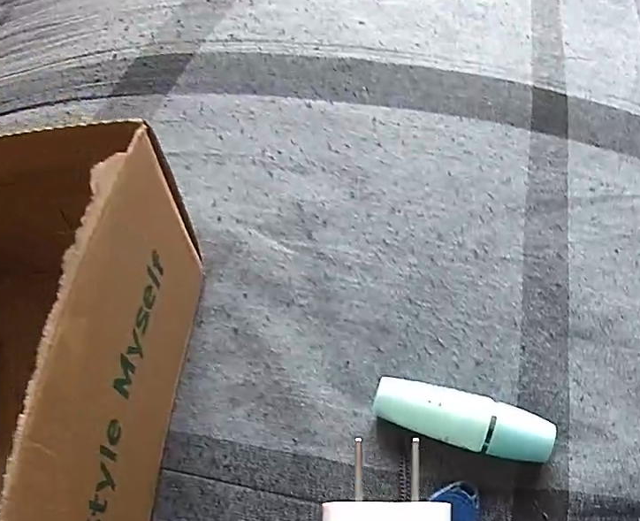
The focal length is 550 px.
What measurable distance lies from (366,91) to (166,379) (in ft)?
0.803

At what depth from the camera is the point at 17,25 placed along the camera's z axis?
523 millimetres

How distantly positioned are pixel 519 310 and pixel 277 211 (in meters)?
0.149

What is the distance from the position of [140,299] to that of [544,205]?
240 millimetres

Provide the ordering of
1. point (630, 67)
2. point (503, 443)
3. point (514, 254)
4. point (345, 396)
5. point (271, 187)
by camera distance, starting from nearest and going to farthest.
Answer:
point (503, 443)
point (345, 396)
point (514, 254)
point (271, 187)
point (630, 67)

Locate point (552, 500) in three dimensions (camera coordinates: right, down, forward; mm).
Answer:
(109, 109, 221)

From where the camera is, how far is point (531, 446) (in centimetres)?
22.3

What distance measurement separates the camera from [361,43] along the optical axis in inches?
16.43

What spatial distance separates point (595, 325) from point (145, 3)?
19.49 inches

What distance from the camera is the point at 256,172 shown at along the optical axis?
343 mm

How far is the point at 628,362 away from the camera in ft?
0.841

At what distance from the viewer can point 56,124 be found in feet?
1.311

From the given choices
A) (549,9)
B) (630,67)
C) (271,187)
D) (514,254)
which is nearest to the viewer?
(514,254)

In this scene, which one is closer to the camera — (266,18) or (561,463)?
(561,463)

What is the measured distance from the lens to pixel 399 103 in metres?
0.374

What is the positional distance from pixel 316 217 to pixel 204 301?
8.1cm

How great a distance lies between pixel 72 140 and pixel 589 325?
27.5 cm

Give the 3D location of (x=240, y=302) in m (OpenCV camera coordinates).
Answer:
(-0.043, 0.021, 0.290)

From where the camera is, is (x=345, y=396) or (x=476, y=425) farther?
(x=345, y=396)

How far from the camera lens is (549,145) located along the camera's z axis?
13.70 inches

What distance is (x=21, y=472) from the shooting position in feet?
0.457

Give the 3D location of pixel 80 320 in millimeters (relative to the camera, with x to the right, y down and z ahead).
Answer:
(-83, 17, 177)

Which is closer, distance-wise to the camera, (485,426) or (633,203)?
(485,426)
